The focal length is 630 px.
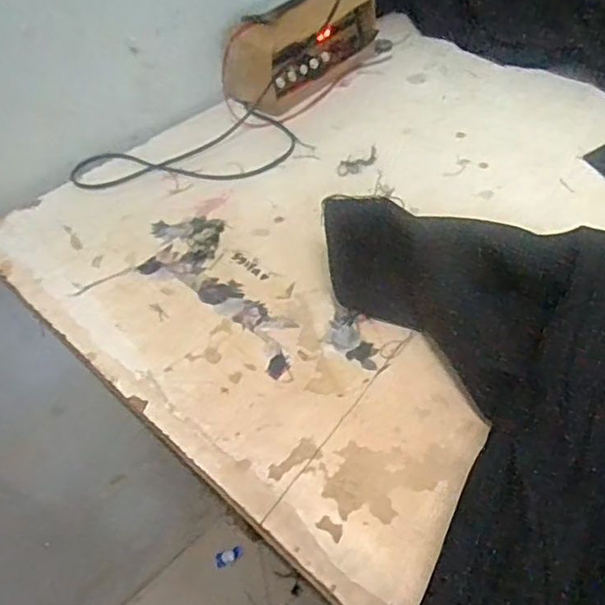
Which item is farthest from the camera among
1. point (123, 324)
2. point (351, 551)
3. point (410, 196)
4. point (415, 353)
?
point (410, 196)

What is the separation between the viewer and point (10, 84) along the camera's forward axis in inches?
22.75

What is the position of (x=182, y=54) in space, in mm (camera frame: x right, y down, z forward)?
(-130, -273, 707)

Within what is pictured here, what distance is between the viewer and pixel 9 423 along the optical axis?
0.793 meters

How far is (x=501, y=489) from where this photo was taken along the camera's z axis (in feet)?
1.129

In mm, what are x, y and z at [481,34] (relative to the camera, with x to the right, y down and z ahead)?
(226, -336, 776)

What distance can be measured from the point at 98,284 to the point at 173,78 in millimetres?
279

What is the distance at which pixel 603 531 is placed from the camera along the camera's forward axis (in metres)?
0.321

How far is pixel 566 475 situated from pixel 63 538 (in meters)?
0.806

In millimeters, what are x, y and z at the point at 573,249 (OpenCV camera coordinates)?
(197, -39, 440)

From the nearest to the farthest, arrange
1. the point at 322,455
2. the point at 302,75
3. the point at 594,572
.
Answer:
the point at 594,572 → the point at 322,455 → the point at 302,75

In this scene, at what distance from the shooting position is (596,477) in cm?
33.7

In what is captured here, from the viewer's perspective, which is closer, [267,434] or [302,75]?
[267,434]

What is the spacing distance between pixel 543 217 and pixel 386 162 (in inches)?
6.65

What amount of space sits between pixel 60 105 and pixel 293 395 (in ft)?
1.280

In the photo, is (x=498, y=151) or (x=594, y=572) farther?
(x=498, y=151)

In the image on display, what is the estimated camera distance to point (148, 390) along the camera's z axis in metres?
0.477

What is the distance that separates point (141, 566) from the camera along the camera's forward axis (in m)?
1.094

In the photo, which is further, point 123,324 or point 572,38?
point 572,38

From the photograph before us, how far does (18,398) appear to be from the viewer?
0.789 m

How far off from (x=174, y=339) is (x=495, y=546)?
29.0 centimetres

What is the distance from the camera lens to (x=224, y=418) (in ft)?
1.476

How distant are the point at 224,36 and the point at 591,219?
0.453 metres
